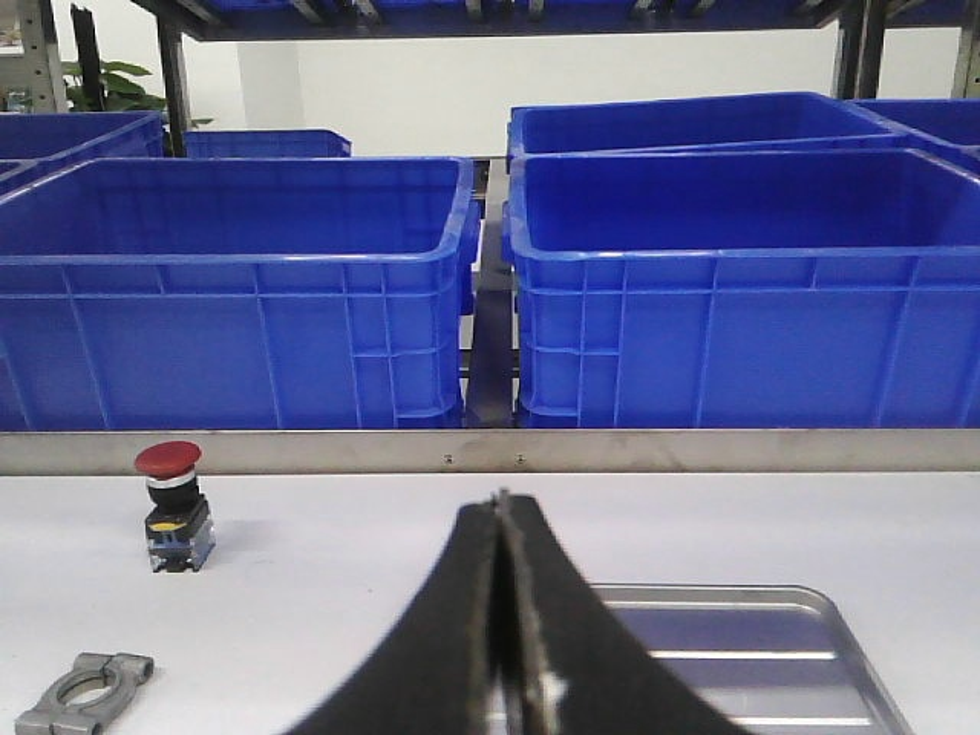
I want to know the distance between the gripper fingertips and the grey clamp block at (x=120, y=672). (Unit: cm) 34.7 centimeters
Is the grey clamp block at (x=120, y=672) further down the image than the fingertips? yes
